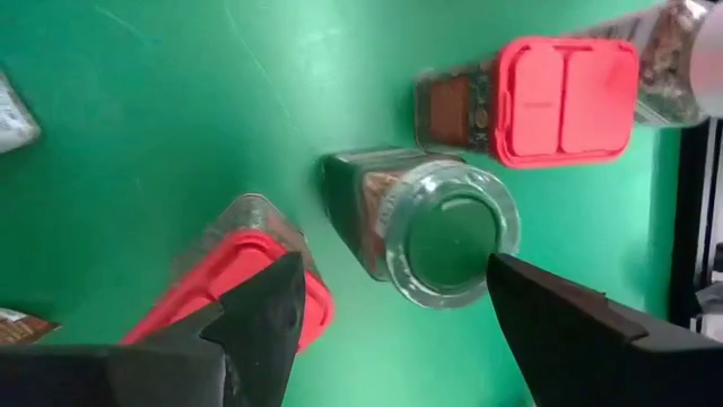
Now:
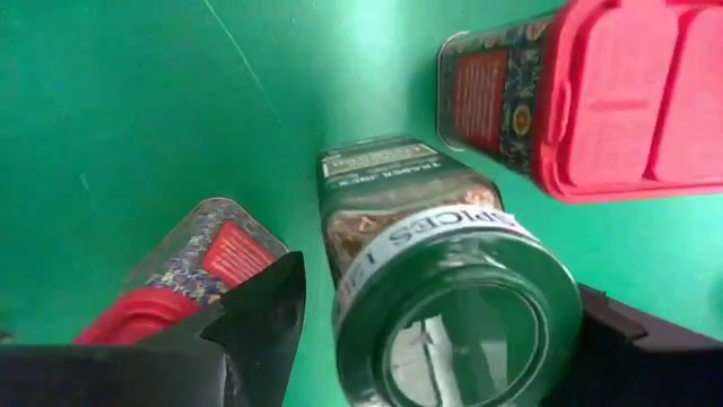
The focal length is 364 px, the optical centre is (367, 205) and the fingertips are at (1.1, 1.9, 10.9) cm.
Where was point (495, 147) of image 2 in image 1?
[464, 139]
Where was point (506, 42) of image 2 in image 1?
[467, 71]
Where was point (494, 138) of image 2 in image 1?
[463, 132]
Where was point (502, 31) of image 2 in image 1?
[462, 64]
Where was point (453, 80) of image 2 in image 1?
[429, 100]
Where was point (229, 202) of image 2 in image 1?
[261, 198]
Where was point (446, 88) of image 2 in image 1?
[424, 106]
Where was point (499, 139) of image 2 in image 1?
[467, 133]
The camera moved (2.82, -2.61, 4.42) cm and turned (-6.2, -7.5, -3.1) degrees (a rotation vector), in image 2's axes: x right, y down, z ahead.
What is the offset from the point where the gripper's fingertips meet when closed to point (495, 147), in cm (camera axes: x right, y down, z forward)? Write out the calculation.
Match in image 1: (464, 139)
Lens distortion: small
Corrected for the turn = (464, 139) rotated by (6.2, 7.5, 3.1) degrees = (525, 100)
Disparity in y = 100 - 147 = -47 px
Pixels from centre = 100 - 205 = -105 px
Depth = (focal length * move down - pixels from centre * move ahead) / disparity = (364 * (-2.61) - (-105) * 4.42) / (-47) = (-950.04 - (-464.1)) / (-47) = -485.94 / (-47) = 10.3 cm
Right of the camera = (x - centre x) * depth / focal length = (495 - 367) * 10.3 / 364 = 3.6 cm
Down from the camera = (y - centre y) * depth / focal length = (147 - 205) * 10.3 / 364 = -1.6 cm
From the fingertips = (right, down, depth) - fingertips = (3.6, -1.6, 10.3) - (1.1, 1.9, 10.9) = (2.5, -3.5, -0.6) cm
Between the fingers? no
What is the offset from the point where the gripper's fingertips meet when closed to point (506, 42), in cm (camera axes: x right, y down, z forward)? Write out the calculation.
Match in image 1: (467, 71)
Lens distortion: small
Corrected for the turn = (467, 71) rotated by (6.2, 7.5, 3.1) degrees = (536, 24)
Disparity in x = 536 - 506 = 30 px
Pixels from centre = 536 - 367 = 169 px
Depth = (focal length * move right - pixels from centre * move ahead) / disparity = (364 * 2.82 - 169 * 4.42) / 30 = (1026.48 - 746.98) / 30 = 279.5 / 30 = 9.3 cm
Right of the camera = (x - centre x) * depth / focal length = (506 - 367) * 9.3 / 364 = 3.6 cm
Down from the camera = (y - centre y) * depth / focal length = (42 - 205) * 9.3 / 364 = -4.2 cm
From the fingertips = (right, down, depth) - fingertips = (3.6, -4.2, 9.3) - (1.1, 1.9, 10.9) = (2.5, -6.1, -1.6) cm
Between the fingers? no
